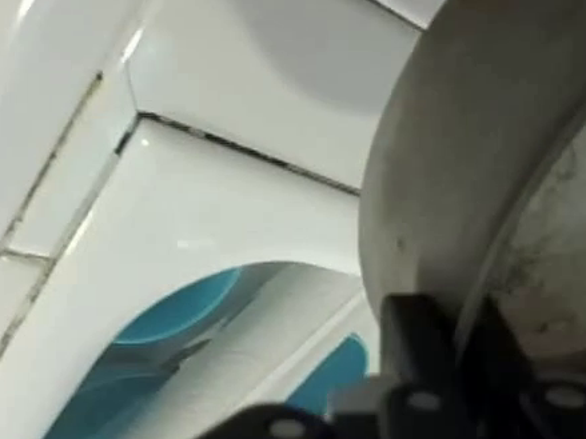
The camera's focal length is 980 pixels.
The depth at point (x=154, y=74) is 27 cm.
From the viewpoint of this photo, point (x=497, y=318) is 16 cm away.
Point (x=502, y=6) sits 16 cm from the camera.
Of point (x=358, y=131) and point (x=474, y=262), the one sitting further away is point (x=358, y=131).
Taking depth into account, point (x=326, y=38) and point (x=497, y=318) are 15 cm apart.
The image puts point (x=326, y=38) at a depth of 29 cm.
